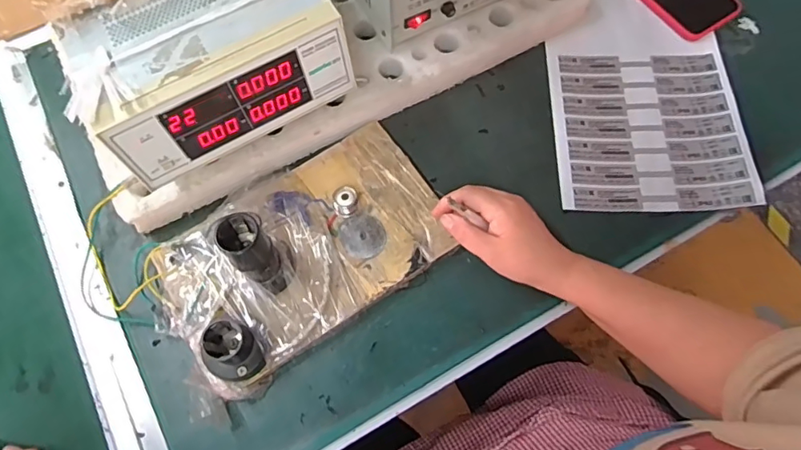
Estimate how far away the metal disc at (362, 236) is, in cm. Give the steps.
Opposite edges: (337, 236), (386, 236)
True size ≈ 4.9 cm
Size in pixels = 386 - 337 = 49 px
Focal length ≈ 510 px
Distance from the camera = focal length × true size / size in pixels = 510 × 4.9 / 49 = 51.0 cm
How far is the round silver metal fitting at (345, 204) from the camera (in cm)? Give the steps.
Opposite edges: (345, 186), (345, 218)
True size ≈ 3.1 cm
Size in pixels = 218 - 186 = 32 px
Distance from the camera = focal length × true size / size in pixels = 510 × 3.1 / 32 = 49.4 cm
